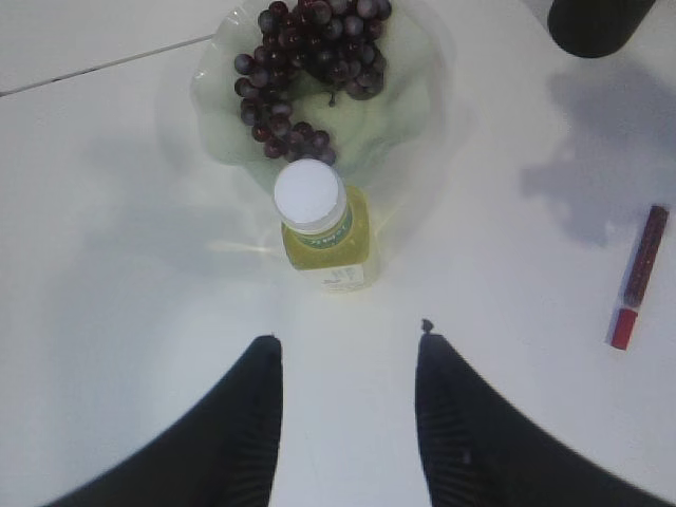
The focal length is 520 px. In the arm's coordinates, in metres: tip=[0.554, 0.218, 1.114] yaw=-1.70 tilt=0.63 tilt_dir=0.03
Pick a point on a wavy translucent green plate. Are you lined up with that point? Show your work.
Wavy translucent green plate: pixel (364, 127)
Spot straight below the gripper: (387, 370)
Offset right in the picture ≈ -0.019 m
Offset up in the picture ≈ 0.232 m
Picture right, in the arm's axes = (cos(yaw), sin(yaw)) = (cos(-1.70), sin(-1.70)) = (-0.129, -0.992)
Picture up, in the arm's axes = (-sin(yaw), cos(yaw)) = (0.992, -0.129)
Move = offset right · picture right + offset up · picture up = -0.019 · (-0.129, -0.992) + 0.232 · (0.992, -0.129) = (0.233, -0.011) m
Target = tip + move = (0.554, 0.218) + (0.233, -0.011) = (0.787, 0.207) m
Length of the move = √(0.233² + (-0.011)²) = 0.233 m
Lined up (within 0.02 m)? 0.233 ≥ 0.02, so no
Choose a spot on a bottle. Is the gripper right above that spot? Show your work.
Bottle: pixel (327, 237)
Spot straight below the gripper: (387, 370)
Offset right in the picture ≈ -0.030 m
Offset up in the picture ≈ 0.078 m
Picture right, in the arm's axes = (cos(yaw), sin(yaw)) = (cos(-1.70), sin(-1.70)) = (-0.129, -0.992)
Picture up, in the arm's axes = (-sin(yaw), cos(yaw)) = (0.992, -0.129)
Move = offset right · picture right + offset up · picture up = -0.030 · (-0.129, -0.992) + 0.078 · (0.992, -0.129) = (0.081, 0.020) m
Target = tip + move = (0.554, 0.218) + (0.081, 0.020) = (0.635, 0.238) m
Length of the move = √(0.081² + 0.020²) = 0.083 m
Lined up (within 0.02 m)? 0.083 ≥ 0.02, so no
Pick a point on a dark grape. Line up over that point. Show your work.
Dark grape: pixel (243, 60)
Spot straight below the gripper: (387, 370)
Offset right in the picture ≈ -0.127 m
Offset up in the picture ≈ 0.275 m
Picture right, in the arm's axes = (cos(yaw), sin(yaw)) = (cos(-1.70), sin(-1.70)) = (-0.129, -0.992)
Picture up, in the arm's axes = (-sin(yaw), cos(yaw)) = (0.992, -0.129)
Move = offset right · picture right + offset up · picture up = -0.127 · (-0.129, -0.992) + 0.275 · (0.992, -0.129) = (0.289, 0.091) m
Target = tip + move = (0.554, 0.218) + (0.289, 0.091) = (0.843, 0.309) m
Length of the move = √(0.289² + 0.091²) = 0.303 m
Lined up before the move (within 0.02 m)? 0.303 ≥ 0.02, so no
